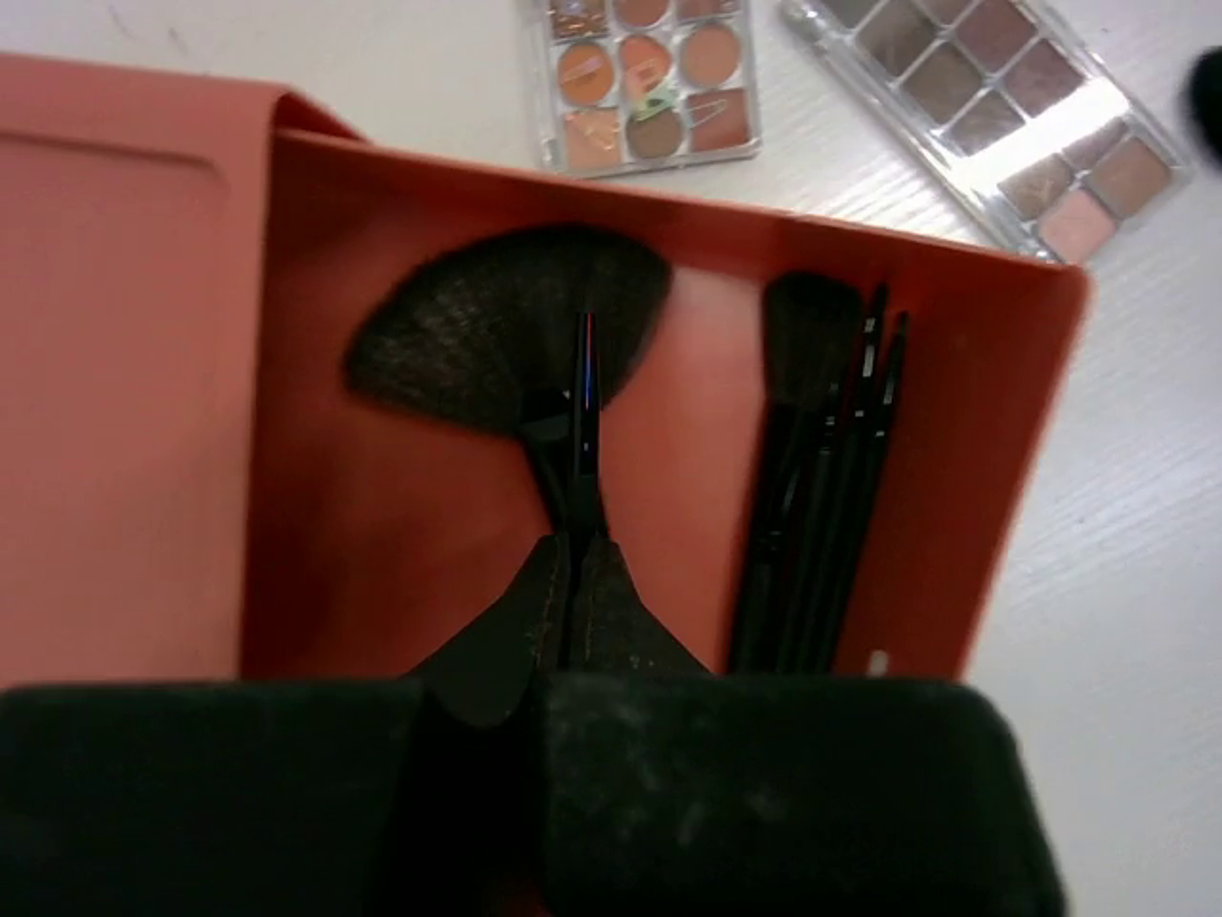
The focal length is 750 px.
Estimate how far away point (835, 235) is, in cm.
13.6
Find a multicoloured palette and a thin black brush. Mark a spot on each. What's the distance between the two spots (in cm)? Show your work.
Multicoloured palette: at (646, 81), depth ≈ 24.3 cm
Thin black brush: at (812, 314), depth ≈ 17.6 cm
Gap across the image ≈ 9.6 cm
Depth gap = 24.3 - 17.6 = 6.7 cm
Straight-line distance = sqrt(gap across the image^2 + depth gap^2) = sqrt(9.6^2 + 6.7^2) = 11.7 cm
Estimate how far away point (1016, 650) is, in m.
0.267
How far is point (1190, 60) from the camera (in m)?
0.231
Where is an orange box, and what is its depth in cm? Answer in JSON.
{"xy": [218, 516], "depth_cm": 12.9}
